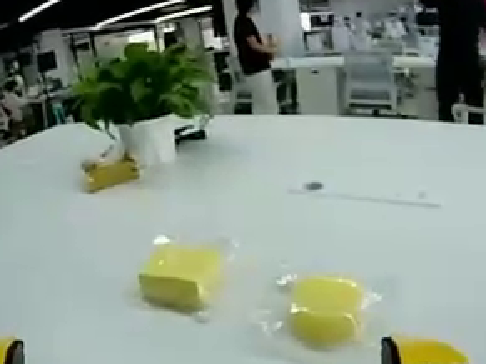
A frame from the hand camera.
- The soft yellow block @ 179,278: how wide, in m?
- About 0.096m, judging by the image.
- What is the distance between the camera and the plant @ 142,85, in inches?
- Around 31.0in.
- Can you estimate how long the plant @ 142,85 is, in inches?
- About 13.3in, I think.
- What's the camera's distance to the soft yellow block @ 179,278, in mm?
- Roughly 400mm.
